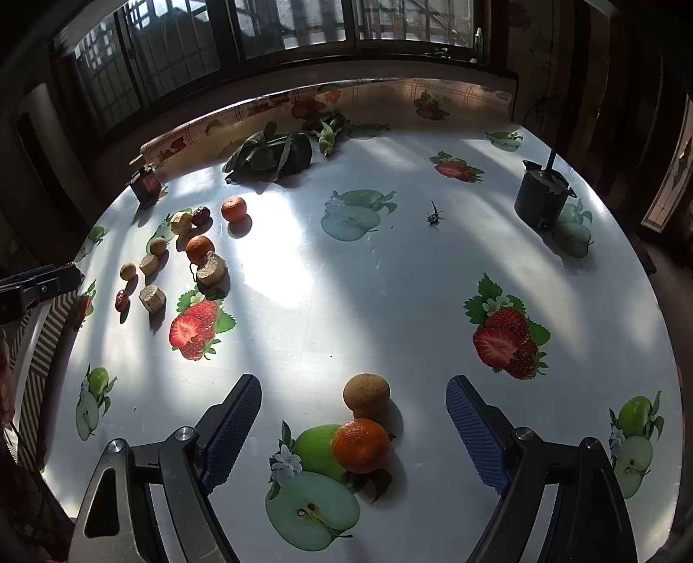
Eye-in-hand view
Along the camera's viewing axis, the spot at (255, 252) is 0.255 m out.
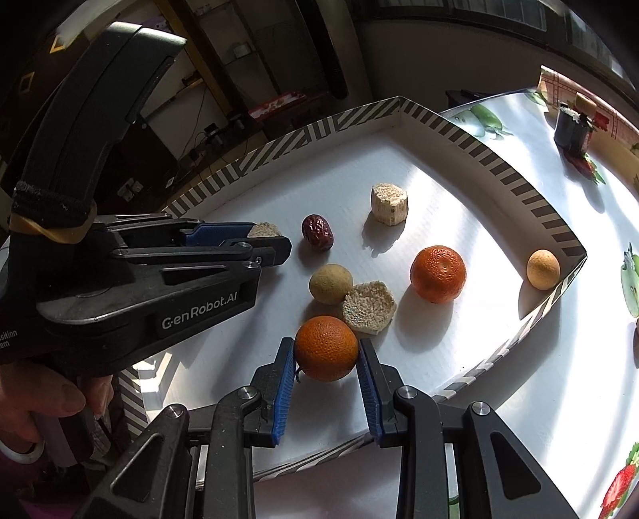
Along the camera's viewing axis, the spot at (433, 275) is 0.120 m out.
